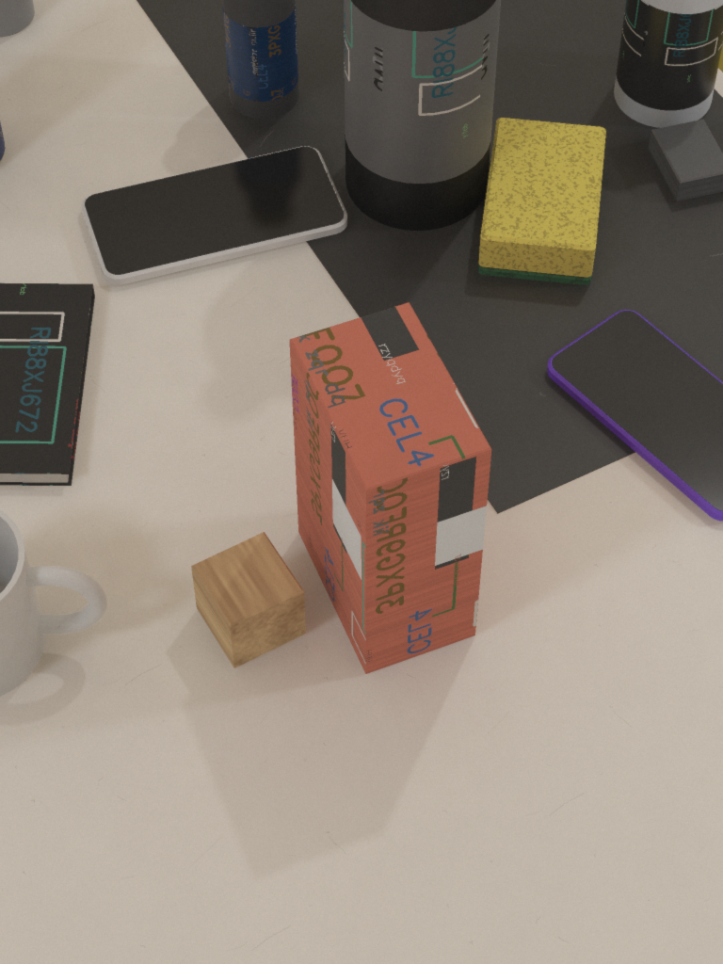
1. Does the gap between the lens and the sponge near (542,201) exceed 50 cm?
Yes.
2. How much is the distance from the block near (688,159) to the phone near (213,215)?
29.2 cm.
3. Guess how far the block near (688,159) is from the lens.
118.4 cm.
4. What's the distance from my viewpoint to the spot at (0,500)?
105.6 cm.
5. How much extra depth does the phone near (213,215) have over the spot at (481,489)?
27.2 cm.
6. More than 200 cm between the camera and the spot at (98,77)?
No.
